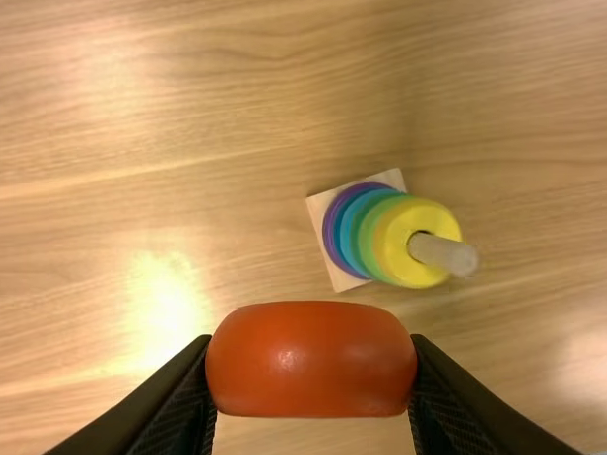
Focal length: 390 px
Which is nearer to the camera, would you say: the surface at x=88, y=279 or the surface at x=336, y=334? Tell me briefly.
Closer: the surface at x=336, y=334

How far is the surface at x=187, y=128 from me, looking through this camera? Tell me briefly.
The camera is 32.6 cm from the surface at x=187, y=128.

Determine whether the surface at x=338, y=73 is located at a distance greater than 50 cm from the camera. True or false?
False.

What's the distance to the surface at x=309, y=39 from the camera position? Tell me briefly.
About 32.8 cm.

Where along the depth axis is the surface at x=530, y=409, counting from the camera? Tell me briefly.
37.2 cm, roughly.

